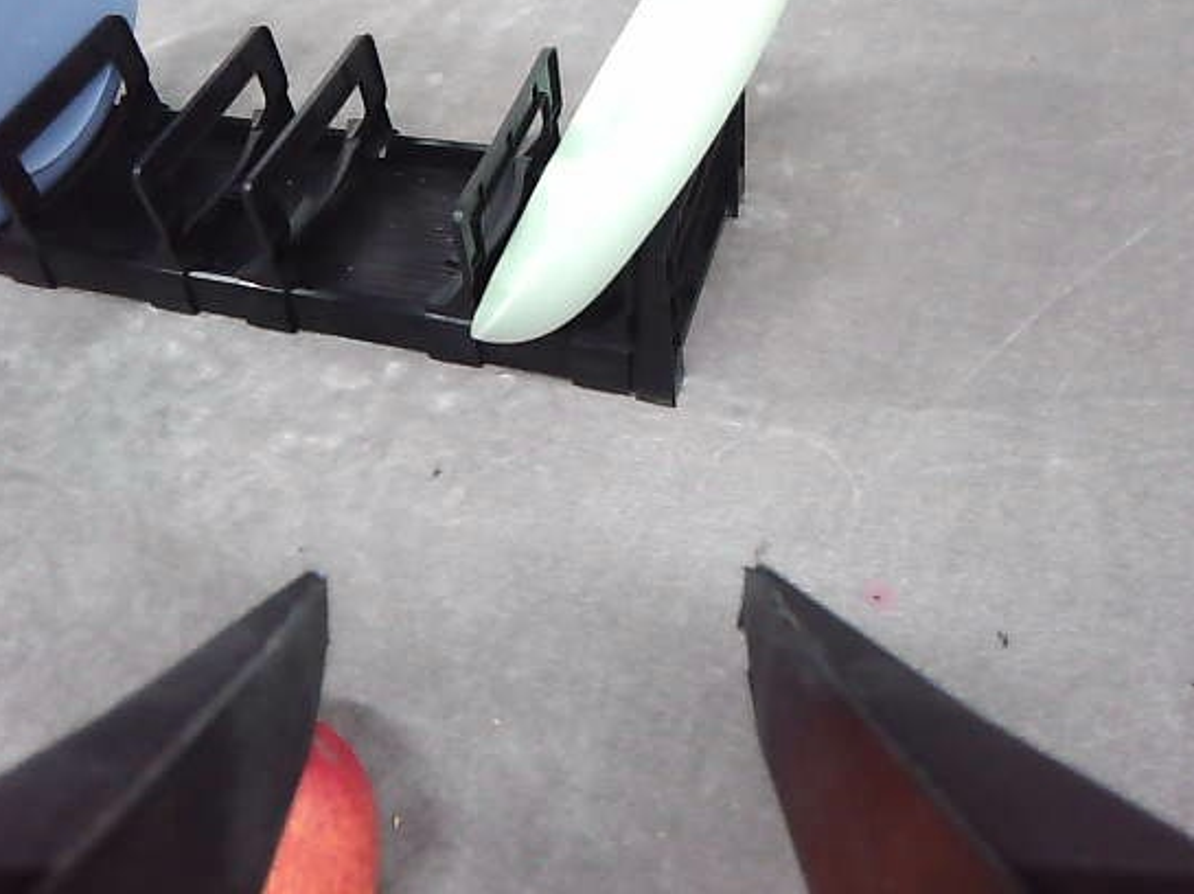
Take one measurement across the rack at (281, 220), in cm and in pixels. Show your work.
Physical size ≈ 12.4 cm
Opposite edges: (302, 328), (357, 38)
Size in the image = √((357 − 302)² + (328 − 38)²) = 295 px
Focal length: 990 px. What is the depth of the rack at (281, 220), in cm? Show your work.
Distance = focal length × physical size ÷ size in the image = 990 × 12.4 ÷ 295 = 41.6 cm
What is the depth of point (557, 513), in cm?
34.5
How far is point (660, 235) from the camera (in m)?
0.309
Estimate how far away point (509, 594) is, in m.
0.329
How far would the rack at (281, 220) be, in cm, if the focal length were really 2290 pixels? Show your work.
Distance = focal length × physical size ÷ size in the image = 2290 × 12.4 ÷ 295 = 96.3 cm
